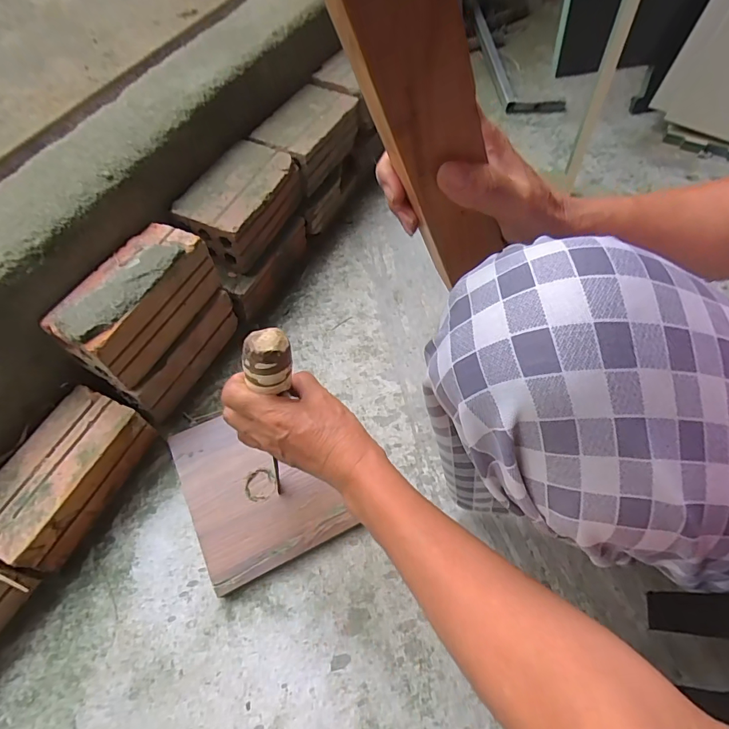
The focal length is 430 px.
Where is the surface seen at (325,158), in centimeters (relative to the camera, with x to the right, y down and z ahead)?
(-5.9, -31.5, 66.0)

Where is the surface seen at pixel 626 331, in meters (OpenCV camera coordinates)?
(0.099, -0.013, 0.163)

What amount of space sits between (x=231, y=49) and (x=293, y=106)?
0.361 ft

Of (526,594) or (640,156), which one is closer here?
(526,594)

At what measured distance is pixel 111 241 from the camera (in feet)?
1.543

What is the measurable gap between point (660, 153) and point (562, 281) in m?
0.991

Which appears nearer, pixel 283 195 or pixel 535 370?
pixel 535 370

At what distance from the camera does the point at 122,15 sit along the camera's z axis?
2.383 feet

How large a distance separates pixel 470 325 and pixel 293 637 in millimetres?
390

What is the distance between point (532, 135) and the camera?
902mm

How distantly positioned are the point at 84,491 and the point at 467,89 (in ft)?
1.562

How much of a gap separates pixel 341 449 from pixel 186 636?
290 mm

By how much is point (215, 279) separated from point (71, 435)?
231 mm

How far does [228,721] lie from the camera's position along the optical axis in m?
0.395

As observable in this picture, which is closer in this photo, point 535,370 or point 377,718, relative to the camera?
point 535,370

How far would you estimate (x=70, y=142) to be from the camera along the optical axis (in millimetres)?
478

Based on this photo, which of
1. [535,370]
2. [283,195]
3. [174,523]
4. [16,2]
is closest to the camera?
[535,370]

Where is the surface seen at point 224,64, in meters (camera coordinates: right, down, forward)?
(-0.185, -0.397, 0.574)

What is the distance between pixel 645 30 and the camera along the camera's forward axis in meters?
0.886

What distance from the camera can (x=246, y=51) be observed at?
58.8cm

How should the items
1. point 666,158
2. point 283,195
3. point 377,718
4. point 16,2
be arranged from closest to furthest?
point 377,718 → point 283,195 → point 16,2 → point 666,158

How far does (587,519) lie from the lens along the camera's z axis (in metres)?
0.193

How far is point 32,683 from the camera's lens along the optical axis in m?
0.405
